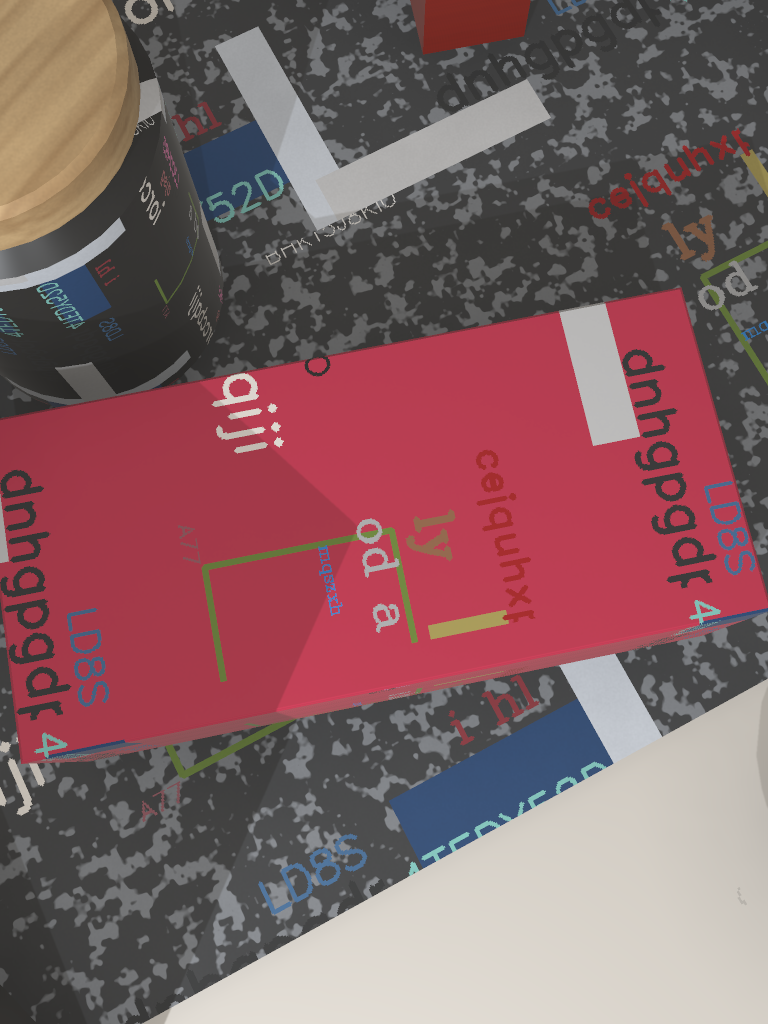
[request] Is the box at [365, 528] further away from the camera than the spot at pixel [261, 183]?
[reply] No
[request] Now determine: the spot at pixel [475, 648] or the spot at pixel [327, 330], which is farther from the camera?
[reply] The spot at pixel [327, 330]
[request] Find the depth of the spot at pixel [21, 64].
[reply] 22.7 cm
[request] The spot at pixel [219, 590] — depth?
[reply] 26.1 cm
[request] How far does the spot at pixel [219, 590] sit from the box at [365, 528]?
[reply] 3.9 cm
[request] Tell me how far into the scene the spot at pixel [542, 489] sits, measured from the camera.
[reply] 26.6 cm
